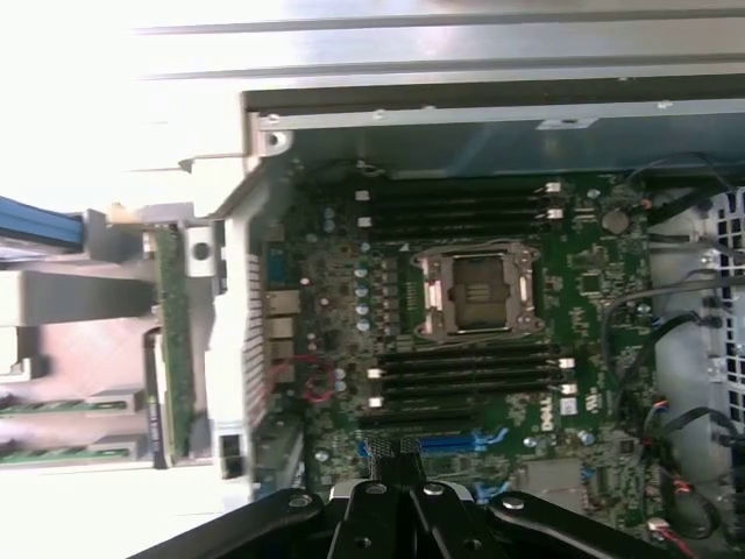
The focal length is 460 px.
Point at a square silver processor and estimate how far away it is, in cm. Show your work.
Location: (477, 284)
Edge pixels: (425, 294), (532, 287)
Apparent size = sqrt((532 - 425)^2 + (294 - 287)^2) = 107 px
Real size: about 8.5 cm
Depth = focal length * real size / apparent size = 460 * 8.5 / 107 = 36.5 cm
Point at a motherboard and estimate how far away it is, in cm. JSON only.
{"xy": [433, 308], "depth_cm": 35.8}
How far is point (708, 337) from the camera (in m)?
0.373
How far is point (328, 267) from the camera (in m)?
0.361
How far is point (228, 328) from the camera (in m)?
0.217
